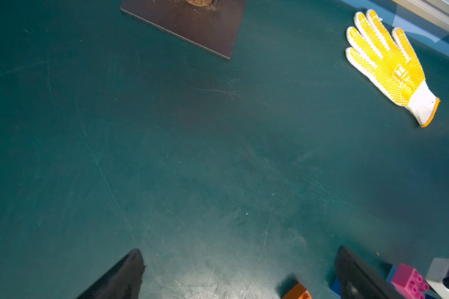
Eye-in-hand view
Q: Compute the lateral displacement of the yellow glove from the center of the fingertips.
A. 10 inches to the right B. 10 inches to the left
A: A. 10 inches to the right
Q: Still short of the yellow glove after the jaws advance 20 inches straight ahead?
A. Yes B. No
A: B. No
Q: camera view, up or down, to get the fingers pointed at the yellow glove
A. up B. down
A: A. up
